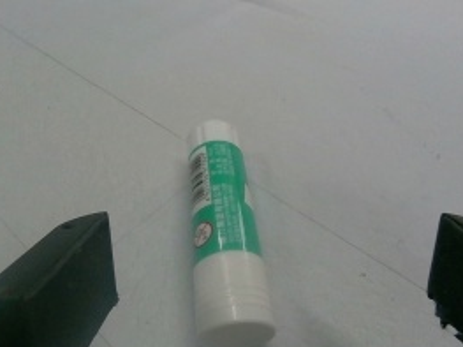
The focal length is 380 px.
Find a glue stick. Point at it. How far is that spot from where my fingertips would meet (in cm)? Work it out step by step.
Where the fingertips would meet: pixel (267, 233), depth ~ 11.2 cm
Glue stick: pixel (231, 291), depth ~ 12.2 cm
Forward = object depth - fingertip depth = 12.2 - 11.2 = 1.0 cm
Right of the fingertips ~ -1.1 cm
Down from the fingertips ~ 1.9 cm
Distance = sqrt(forward**2 + right**2 + down**2) = sqrt(1.0**2 + (-1.1)**2 + 1.9**2) = 2.4 cm
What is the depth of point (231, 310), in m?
0.118
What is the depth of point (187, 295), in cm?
15.1
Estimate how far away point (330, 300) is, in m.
0.146
